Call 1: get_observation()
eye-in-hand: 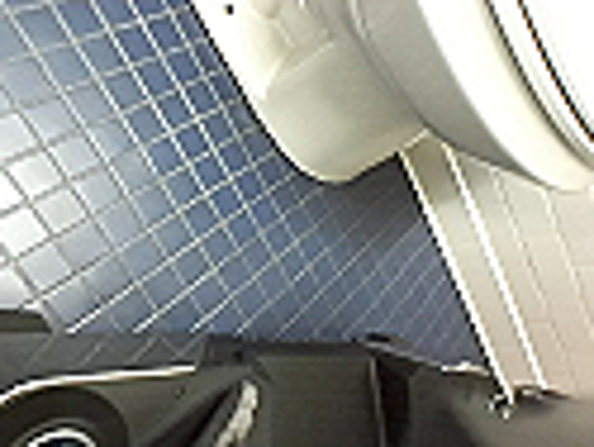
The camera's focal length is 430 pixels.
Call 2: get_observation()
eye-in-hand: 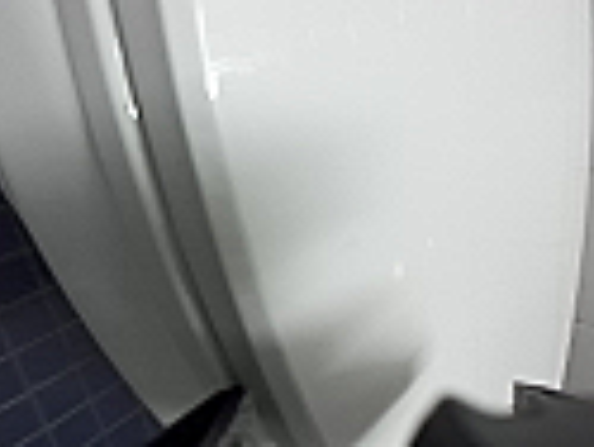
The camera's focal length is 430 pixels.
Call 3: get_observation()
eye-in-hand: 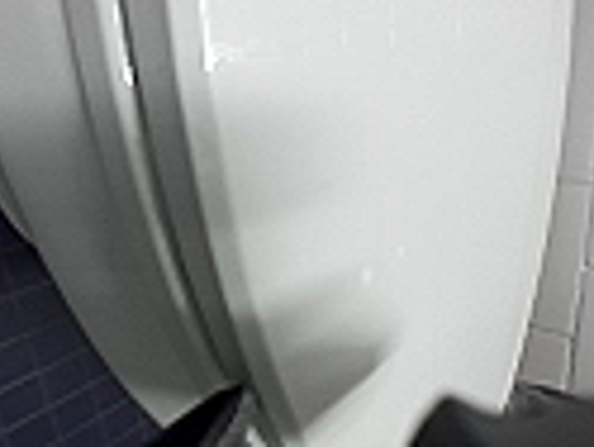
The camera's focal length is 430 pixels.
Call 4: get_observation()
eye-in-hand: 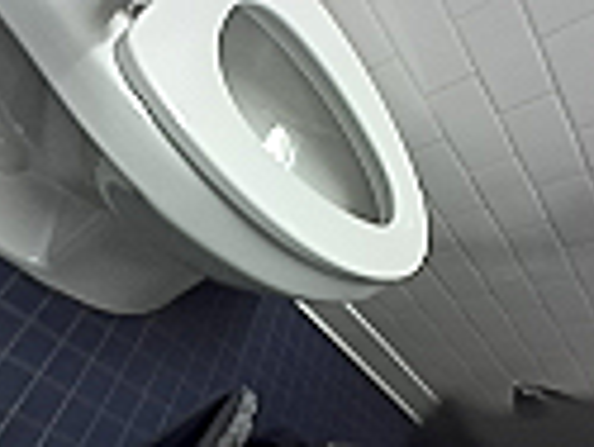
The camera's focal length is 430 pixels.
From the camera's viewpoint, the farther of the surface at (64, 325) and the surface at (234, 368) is the surface at (234, 368).
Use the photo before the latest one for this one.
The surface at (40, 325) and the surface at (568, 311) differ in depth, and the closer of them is the surface at (568, 311).
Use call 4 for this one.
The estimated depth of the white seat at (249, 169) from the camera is thirty-four centimetres.
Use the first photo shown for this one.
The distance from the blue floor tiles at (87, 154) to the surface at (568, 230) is eighty-five centimetres.
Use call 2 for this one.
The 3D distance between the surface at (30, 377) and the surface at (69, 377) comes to four centimetres.
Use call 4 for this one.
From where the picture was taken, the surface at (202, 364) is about seventy-seven centimetres away.
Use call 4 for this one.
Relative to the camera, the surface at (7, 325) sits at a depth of fifty-six centimetres.
